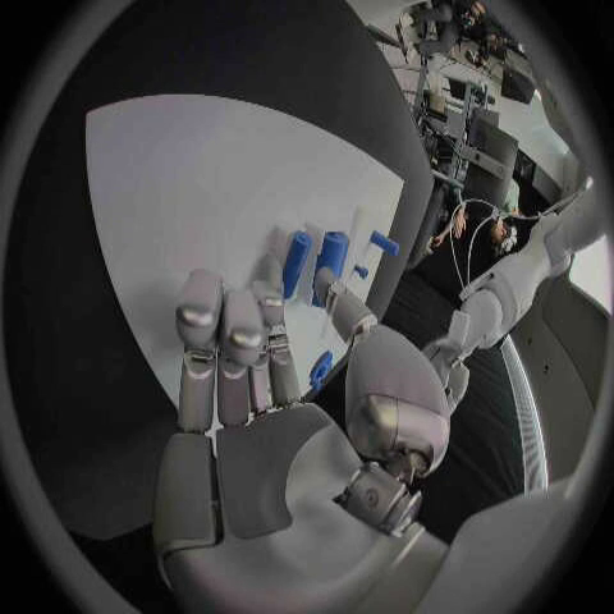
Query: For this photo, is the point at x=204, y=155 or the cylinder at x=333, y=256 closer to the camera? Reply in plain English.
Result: The point at x=204, y=155 is nearer.
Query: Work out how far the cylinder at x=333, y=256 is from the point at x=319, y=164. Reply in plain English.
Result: That's roughly 63 mm.
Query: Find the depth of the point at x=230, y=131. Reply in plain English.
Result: Approximately 70 mm.
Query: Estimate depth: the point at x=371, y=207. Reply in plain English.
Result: Somewhere near 204 mm.
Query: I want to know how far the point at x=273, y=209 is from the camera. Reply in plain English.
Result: Depth: 113 mm.
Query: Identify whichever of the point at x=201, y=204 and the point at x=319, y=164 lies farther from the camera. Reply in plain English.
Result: It's the point at x=319, y=164.
